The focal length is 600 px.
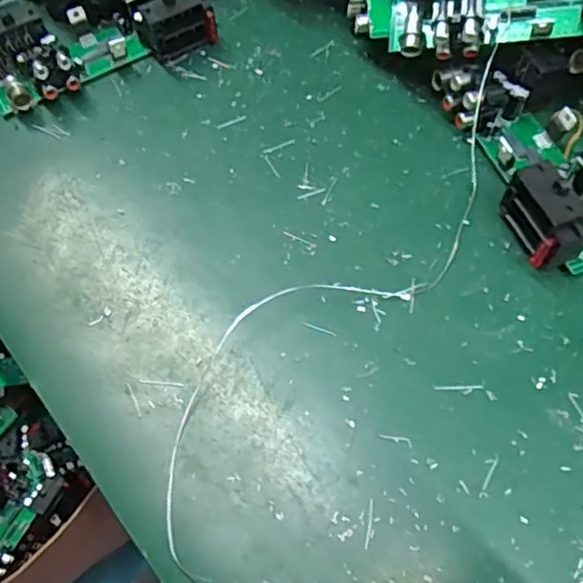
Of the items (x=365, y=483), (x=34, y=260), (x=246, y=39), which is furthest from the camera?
(x=246, y=39)

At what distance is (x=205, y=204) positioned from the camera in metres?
0.32

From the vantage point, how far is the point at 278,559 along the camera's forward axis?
0.24m

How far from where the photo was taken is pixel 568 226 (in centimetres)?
27.2

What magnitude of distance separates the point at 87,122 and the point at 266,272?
0.497 ft

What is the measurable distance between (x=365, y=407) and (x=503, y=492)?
65 millimetres

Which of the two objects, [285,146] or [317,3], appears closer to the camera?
[285,146]

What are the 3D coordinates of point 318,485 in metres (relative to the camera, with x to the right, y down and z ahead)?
(0.011, 0.081, 0.250)

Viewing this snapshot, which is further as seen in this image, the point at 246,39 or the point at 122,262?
the point at 246,39

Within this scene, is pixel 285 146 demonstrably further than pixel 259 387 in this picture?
Yes

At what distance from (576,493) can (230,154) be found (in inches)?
9.21

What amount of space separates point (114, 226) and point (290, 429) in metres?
0.14

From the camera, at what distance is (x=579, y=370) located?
10.72 inches

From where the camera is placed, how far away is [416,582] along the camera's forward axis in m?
0.23

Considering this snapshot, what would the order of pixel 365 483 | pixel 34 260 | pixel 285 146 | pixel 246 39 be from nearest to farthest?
pixel 365 483 → pixel 34 260 → pixel 285 146 → pixel 246 39

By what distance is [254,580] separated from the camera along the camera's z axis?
0.23m

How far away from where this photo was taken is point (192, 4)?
0.36m

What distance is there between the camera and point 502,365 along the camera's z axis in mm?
274

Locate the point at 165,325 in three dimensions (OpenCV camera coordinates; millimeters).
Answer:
(-60, 16, 284)

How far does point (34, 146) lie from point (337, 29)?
0.20m

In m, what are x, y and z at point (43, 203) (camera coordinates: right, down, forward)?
(-0.133, -0.048, 0.318)

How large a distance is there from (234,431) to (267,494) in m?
0.03

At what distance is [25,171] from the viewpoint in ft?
1.09
